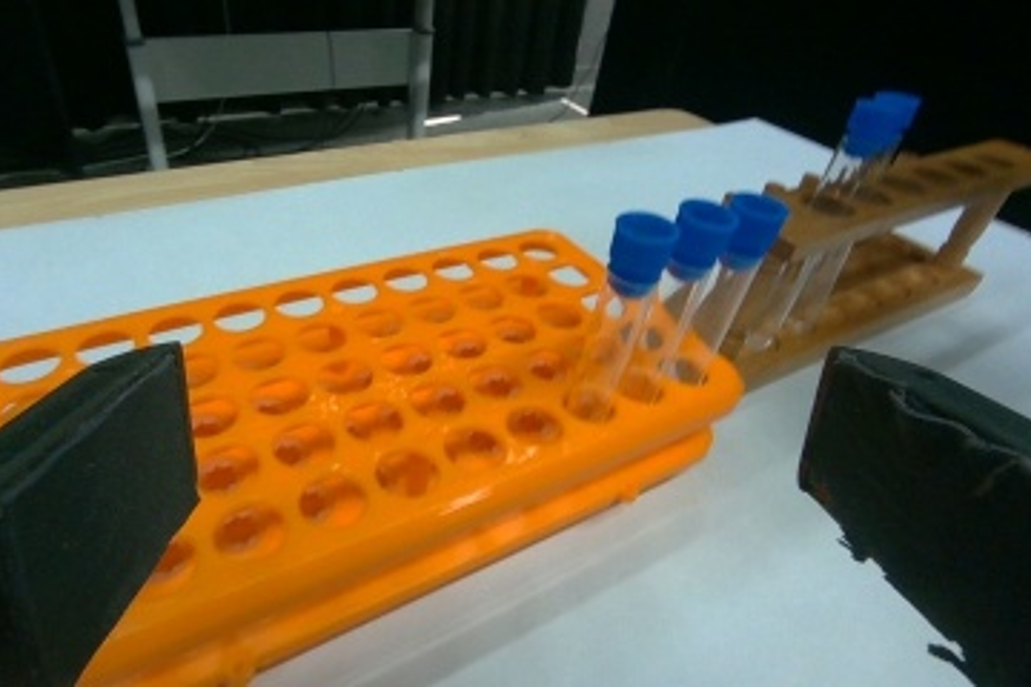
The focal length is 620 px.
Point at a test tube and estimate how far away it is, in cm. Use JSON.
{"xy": [645, 233], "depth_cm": 16.3}
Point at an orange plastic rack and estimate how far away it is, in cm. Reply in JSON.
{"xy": [399, 456], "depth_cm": 18.4}
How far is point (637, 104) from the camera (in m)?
1.461
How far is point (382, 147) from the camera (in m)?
0.534
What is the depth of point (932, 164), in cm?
31.2
